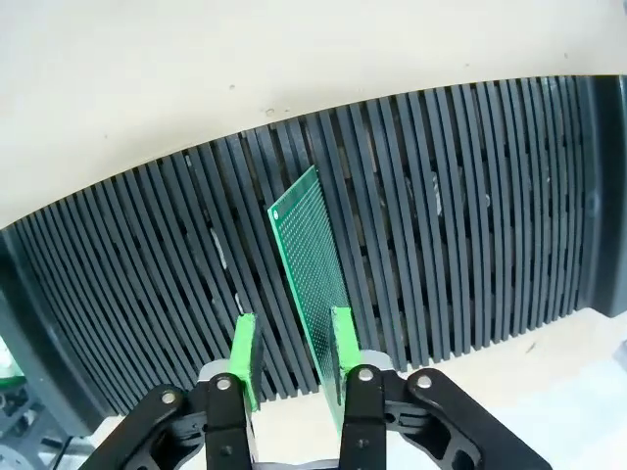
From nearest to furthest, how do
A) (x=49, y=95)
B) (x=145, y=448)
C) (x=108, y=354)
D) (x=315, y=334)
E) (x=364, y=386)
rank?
(x=145, y=448), (x=364, y=386), (x=315, y=334), (x=49, y=95), (x=108, y=354)

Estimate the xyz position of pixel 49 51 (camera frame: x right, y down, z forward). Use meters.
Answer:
(-0.178, -0.128, 0.164)

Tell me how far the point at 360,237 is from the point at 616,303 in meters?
0.210

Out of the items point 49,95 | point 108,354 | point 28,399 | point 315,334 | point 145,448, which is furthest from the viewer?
point 28,399

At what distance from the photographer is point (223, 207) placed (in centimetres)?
18.7

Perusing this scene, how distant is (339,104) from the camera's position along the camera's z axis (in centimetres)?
19.0

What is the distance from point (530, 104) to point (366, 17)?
10.8 cm

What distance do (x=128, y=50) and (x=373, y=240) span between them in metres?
0.187

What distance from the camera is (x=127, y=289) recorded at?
0.201 metres

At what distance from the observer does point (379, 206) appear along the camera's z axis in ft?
0.623

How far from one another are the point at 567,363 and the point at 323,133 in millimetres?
319

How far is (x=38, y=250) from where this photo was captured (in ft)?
0.618

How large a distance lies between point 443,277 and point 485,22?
165 mm

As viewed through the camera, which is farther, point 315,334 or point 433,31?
point 433,31

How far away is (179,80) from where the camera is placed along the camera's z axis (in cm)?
18.1

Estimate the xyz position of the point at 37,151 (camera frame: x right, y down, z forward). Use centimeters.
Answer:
(-19.3, -6.3, 18.7)

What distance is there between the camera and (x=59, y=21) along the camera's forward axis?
0.157 meters

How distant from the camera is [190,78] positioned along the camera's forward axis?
7.12 inches

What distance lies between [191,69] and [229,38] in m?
0.028

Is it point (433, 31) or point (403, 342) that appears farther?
point (403, 342)

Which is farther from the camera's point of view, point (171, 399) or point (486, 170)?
point (486, 170)

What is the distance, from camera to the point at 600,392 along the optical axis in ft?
0.999

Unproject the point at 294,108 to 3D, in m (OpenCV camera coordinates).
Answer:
(-0.011, -0.075, 0.190)
